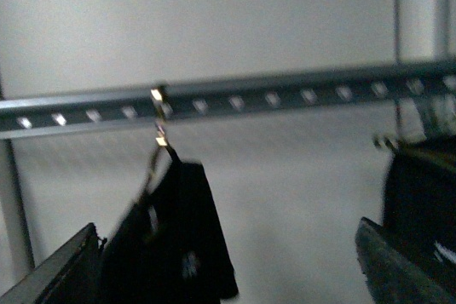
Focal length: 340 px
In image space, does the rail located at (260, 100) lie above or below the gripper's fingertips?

The rail located at (260, 100) appears above the gripper's fingertips in the camera image.

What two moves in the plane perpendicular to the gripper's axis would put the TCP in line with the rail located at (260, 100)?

The gripper should go 91 millimeters to the right and 114 millimeters down.

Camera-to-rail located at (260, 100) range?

The depth is 502 millimeters.

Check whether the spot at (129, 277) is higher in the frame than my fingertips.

No.

